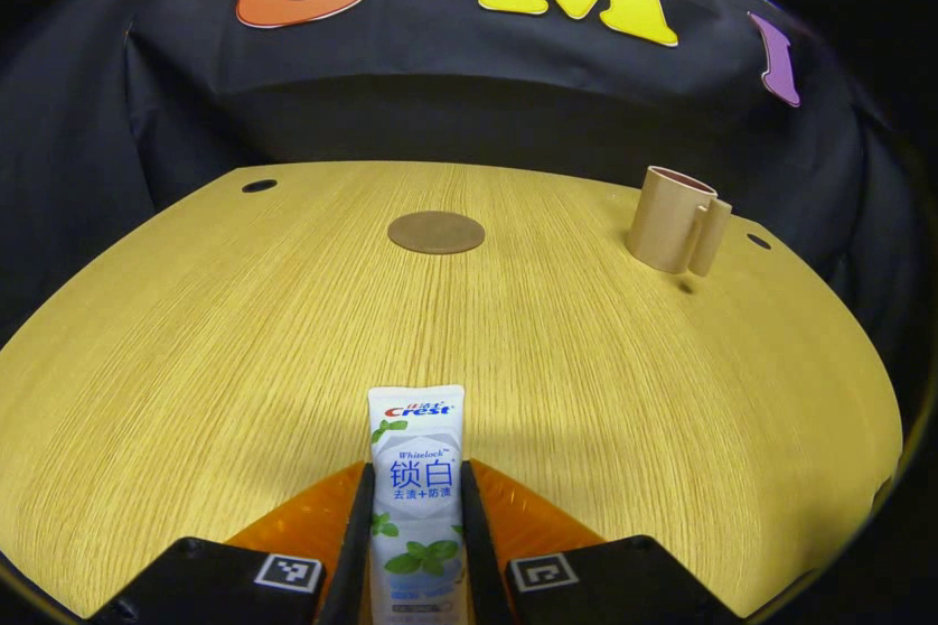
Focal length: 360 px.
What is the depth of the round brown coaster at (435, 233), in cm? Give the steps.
Real size ≈ 9.9 cm
Edge pixels: (387, 232), (485, 232)
Apparent size = 485 - 387 = 98 px
Depth = focal length * real size / apparent size = 360 * 9.9 / 98 = 36.4 cm
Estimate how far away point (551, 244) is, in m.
0.344
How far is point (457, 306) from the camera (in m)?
0.260
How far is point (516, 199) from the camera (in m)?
0.435
